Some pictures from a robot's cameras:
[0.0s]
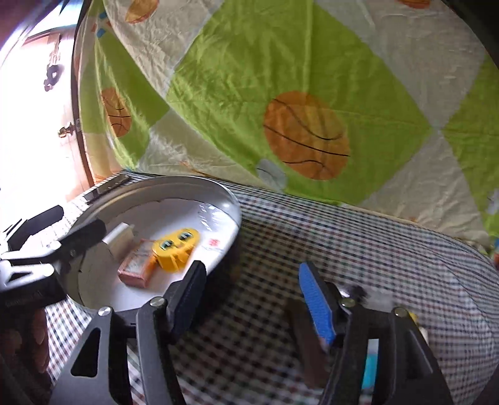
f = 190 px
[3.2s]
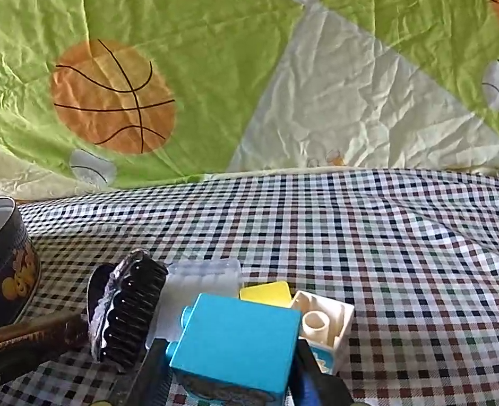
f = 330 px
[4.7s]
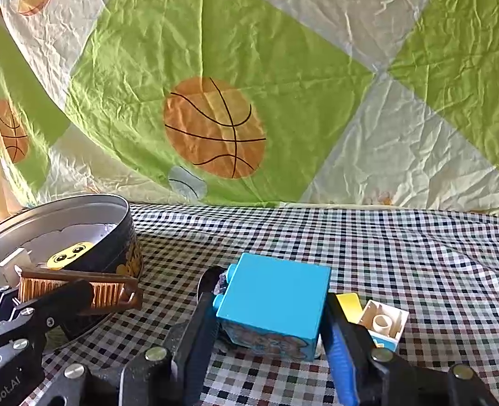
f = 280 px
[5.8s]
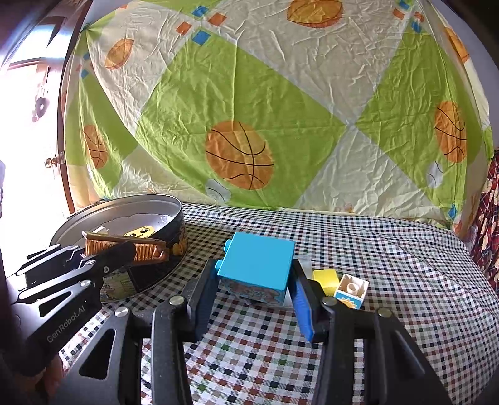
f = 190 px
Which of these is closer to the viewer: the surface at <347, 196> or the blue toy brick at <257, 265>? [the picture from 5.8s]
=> blue toy brick at <257, 265>
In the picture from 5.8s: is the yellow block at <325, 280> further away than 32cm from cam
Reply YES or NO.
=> NO
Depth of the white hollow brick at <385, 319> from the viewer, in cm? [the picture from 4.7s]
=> 16.3
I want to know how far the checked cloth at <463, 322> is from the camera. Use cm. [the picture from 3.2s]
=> 17.7
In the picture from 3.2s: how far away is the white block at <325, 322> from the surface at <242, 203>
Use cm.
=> 21.6
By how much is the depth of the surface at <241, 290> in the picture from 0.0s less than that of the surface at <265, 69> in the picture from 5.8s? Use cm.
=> 10.0
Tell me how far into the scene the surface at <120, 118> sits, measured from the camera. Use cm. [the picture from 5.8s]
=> 43.4
